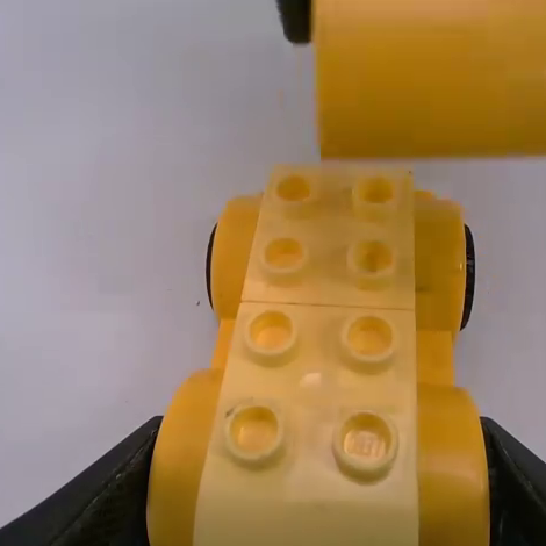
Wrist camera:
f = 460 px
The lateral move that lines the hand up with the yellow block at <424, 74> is 1 cm to the right.
